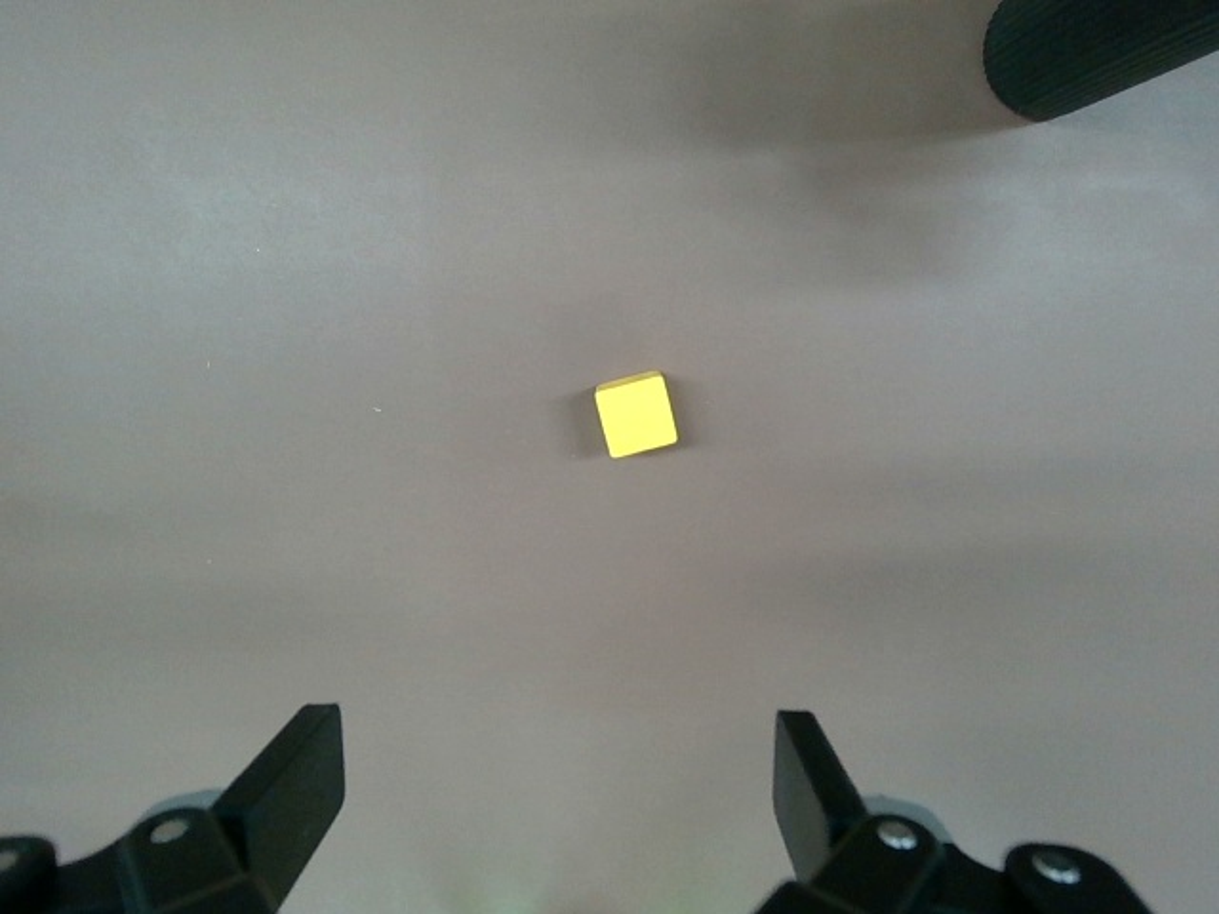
depth of the black cylinder
A: 4 in
B: 17 in
C: 7 in
D: 11 in
B
How wide does the yellow block measure?
A: 3 in
B: 2 in
B
